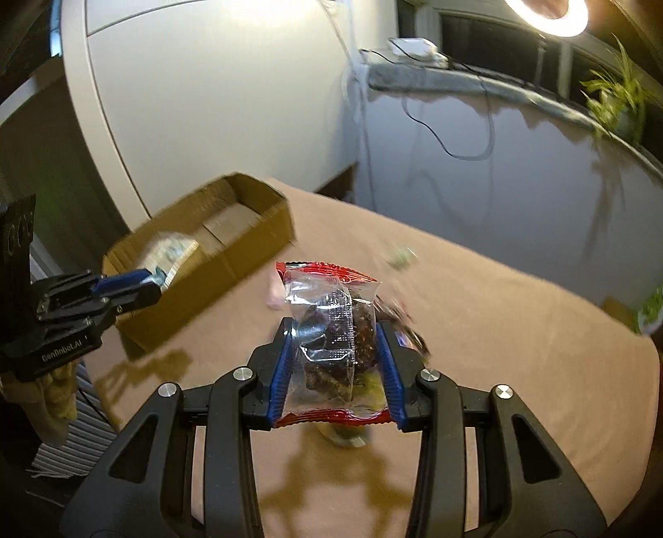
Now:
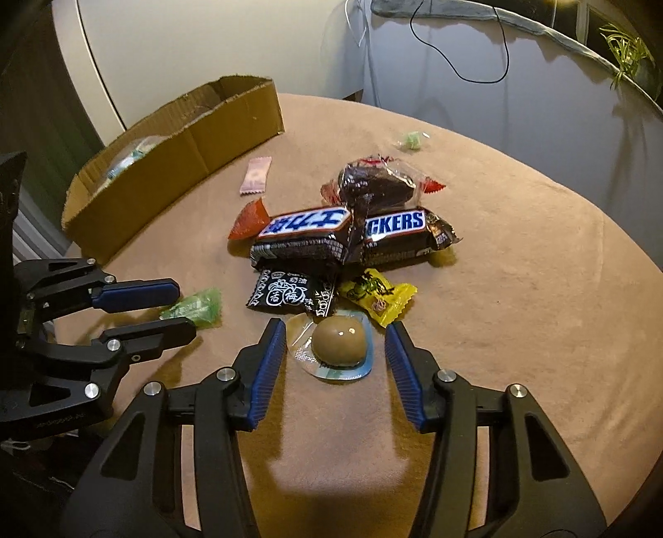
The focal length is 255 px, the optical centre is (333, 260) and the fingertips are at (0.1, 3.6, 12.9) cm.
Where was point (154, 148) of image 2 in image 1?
[195, 267]
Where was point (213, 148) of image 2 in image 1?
[240, 261]
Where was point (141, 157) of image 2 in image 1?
[182, 271]
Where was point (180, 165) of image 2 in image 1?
[214, 278]
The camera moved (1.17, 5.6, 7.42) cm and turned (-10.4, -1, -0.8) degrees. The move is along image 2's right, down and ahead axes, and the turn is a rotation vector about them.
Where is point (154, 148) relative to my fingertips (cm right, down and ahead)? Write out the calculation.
In image 1: (195, 267)
Lens distortion: too large to triangulate
Depth ≈ 15.8 cm
Right of the camera ≈ -14.9 cm
Down from the camera ≈ -9.3 cm
From the fingertips = (right, down, depth) − fingertips = (-14.9, -9.3, 15.8) − (0.1, 3.6, 12.9) = (-15.0, -12.9, 2.9) cm
Is that point where the fingertips would close? no
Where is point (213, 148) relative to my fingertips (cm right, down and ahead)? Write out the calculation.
In image 1: (240, 261)
Lens distortion: too large to triangulate
Depth ≈ 20.6 cm
Right of the camera ≈ -11.4 cm
Down from the camera ≈ -10.7 cm
From the fingertips = (right, down, depth) − fingertips = (-11.4, -10.7, 20.6) − (0.1, 3.6, 12.9) = (-11.5, -14.3, 7.7) cm
Is that point where the fingertips would close? no
